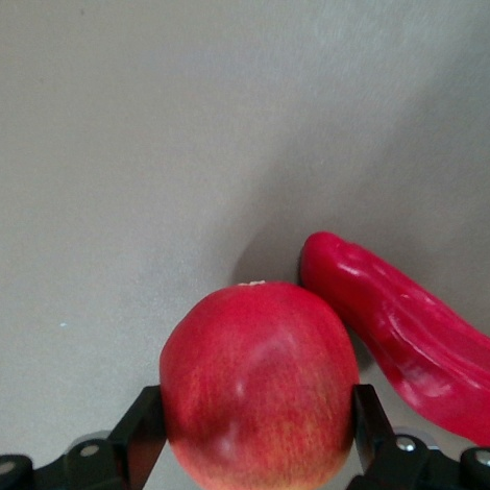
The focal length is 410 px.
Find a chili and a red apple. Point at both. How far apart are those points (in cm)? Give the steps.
Chili: at (437, 350), depth ~ 13.3 cm
Red apple: at (259, 388), depth ~ 11.7 cm
Gap in the image plane ~ 5.8 cm
Depth gap = 13.3 - 11.7 = 1.6 cm
Distance = sqrt(gap in the image plane**2 + depth gap**2) = sqrt(5.8**2 + 1.6**2) = 6.0 cm
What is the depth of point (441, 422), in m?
0.139
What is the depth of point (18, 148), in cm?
17.9
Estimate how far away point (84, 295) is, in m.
0.192
